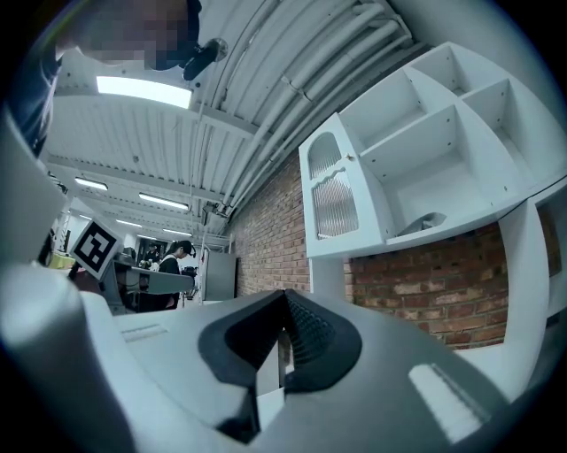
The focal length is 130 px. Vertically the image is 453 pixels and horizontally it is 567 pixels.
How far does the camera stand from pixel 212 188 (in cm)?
266.3

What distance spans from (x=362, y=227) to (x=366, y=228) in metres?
0.012

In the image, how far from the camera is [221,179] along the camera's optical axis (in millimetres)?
2391

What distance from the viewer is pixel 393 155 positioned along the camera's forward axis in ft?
1.245

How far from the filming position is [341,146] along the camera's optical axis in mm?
470

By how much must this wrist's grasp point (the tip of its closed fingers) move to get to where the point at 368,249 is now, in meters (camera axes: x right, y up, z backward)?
(0.275, -0.032, -0.285)

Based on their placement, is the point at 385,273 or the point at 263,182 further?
the point at 263,182

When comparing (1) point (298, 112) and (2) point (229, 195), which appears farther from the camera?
(2) point (229, 195)

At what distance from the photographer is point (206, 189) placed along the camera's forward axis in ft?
8.795

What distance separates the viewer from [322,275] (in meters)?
0.532

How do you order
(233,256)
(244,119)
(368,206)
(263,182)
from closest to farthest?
1. (368,206)
2. (244,119)
3. (263,182)
4. (233,256)

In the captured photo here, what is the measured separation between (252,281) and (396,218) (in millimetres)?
1682

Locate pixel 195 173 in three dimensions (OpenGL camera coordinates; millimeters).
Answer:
(-1697, 942, -2148)

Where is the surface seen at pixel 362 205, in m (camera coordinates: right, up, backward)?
(0.233, 0.055, -0.371)

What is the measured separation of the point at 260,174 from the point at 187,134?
1.213 m

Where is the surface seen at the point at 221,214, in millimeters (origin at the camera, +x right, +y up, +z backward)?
(-1549, 224, -3014)

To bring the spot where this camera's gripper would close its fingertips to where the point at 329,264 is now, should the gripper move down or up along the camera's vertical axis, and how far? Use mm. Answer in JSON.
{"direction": "down", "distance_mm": 133}

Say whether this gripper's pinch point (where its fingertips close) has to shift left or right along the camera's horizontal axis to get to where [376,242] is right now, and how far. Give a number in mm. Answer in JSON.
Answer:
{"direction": "right", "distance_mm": 251}

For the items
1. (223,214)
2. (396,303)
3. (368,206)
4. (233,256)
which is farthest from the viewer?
(223,214)

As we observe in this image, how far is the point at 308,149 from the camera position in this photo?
65.7 centimetres

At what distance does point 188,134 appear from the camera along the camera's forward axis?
4.630 ft

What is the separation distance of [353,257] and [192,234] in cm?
512.6

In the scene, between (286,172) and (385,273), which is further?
(286,172)

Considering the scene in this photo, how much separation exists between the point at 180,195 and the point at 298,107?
3.213 m

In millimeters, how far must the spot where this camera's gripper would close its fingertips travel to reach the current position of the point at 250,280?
1843

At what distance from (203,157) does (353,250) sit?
2.419 meters

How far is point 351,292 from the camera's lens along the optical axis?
0.630 meters
